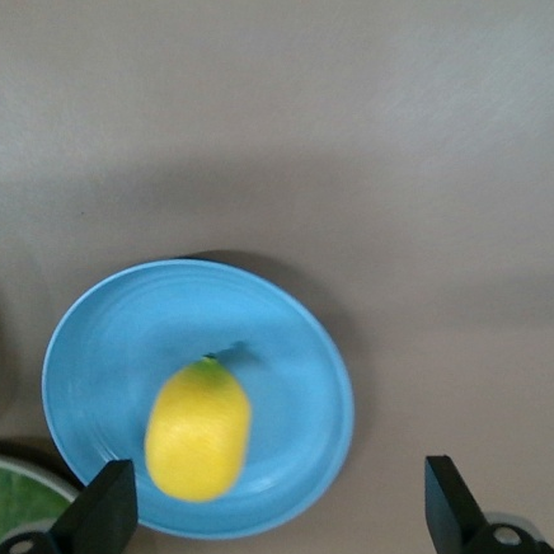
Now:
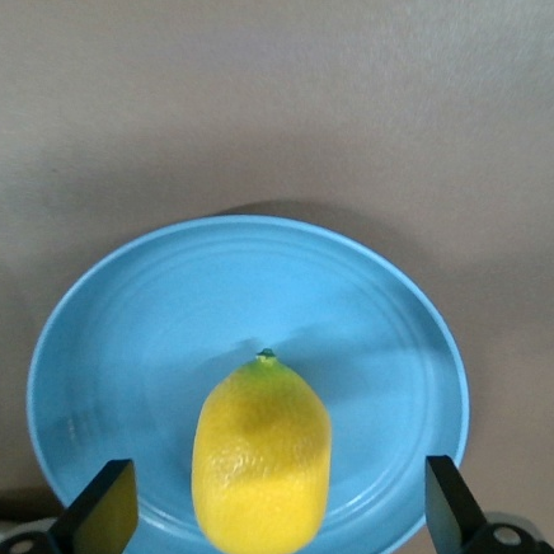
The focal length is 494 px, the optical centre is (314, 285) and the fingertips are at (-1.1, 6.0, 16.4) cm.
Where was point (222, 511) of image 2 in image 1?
[163, 460]
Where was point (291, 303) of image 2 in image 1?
[234, 322]
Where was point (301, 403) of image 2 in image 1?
[228, 393]
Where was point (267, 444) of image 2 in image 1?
[199, 419]
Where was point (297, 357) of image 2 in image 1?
[235, 362]
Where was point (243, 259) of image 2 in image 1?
[203, 288]
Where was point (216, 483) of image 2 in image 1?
[162, 440]
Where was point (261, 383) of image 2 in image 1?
[202, 376]
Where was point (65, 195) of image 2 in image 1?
[86, 211]
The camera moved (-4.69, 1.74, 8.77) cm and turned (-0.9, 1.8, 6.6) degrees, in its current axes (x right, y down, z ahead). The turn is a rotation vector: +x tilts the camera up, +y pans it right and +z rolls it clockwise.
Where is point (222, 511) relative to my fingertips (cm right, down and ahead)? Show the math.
Same point in image 1: (163, 460)
Lens distortion: small
Corrected for the turn = (163, 460) rotated by (0.9, -1.8, -6.6) degrees = (168, 470)
Shift in x = 168 - 222 = -54 px
Pixels from centre = 168 - 314 = -146 px
Depth = (focal length * move right - pixels from centre * move ahead) / shift = (494 * (-4.69) - (-146) * 8.77) / (-54) = (-2316.86 - (-1280.42)) / (-54) = -1036.44 / (-54) = 19.2 cm
Right of the camera = (x - centre x) * depth / focal length = (222 - 314) * 19.2 / 494 = -3.6 cm
Down from the camera = (y - centre y) * depth / focal length = (511 - 285) * 19.2 / 494 = 8.8 cm
Offset = (right, down, depth) - fingertips = (-3.6, 8.8, 19.2) - (-1.1, 6.0, 16.4) = (-2.5, 2.8, 2.8) cm
Is that point where the fingertips would close? no
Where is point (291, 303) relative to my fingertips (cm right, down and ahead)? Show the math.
Same point in image 1: (234, 322)
Lens distortion: small
Corrected for the turn = (234, 322) rotated by (0.9, -1.8, -6.6) degrees = (222, 324)
Shift in x = 222 - 291 = -69 px
Pixels from centre = 222 - 314 = -92 px
Depth = (focal length * move right - pixels from centre * move ahead) / shift = (494 * (-4.69) - (-92) * 8.77) / (-69) = (-2316.86 - (-806.84)) / (-69) = -1510.02 / (-69) = 21.9 cm
Right of the camera = (x - centre x) * depth / focal length = (291 - 314) * 21.9 / 494 = -1.0 cm
Down from the camera = (y - centre y) * depth / focal length = (303 - 285) * 21.9 / 494 = 0.8 cm
Offset = (right, down, depth) - fingertips = (-1.0, 0.8, 21.9) - (-1.1, 6.0, 16.4) = (0.1, -5.2, 5.5) cm
Is that point where the fingertips would close? no
